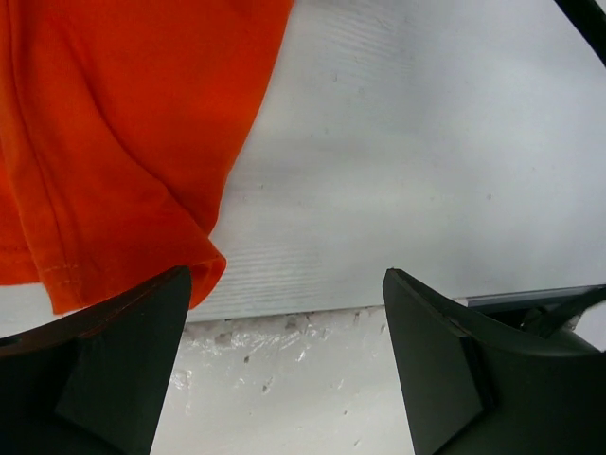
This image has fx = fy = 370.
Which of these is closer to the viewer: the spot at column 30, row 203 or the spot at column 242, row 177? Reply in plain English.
The spot at column 30, row 203, by the look of it.
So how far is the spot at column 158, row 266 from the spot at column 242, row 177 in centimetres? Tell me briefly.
Straight line: 6.0 cm.
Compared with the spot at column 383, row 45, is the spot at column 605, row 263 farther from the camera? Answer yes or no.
yes
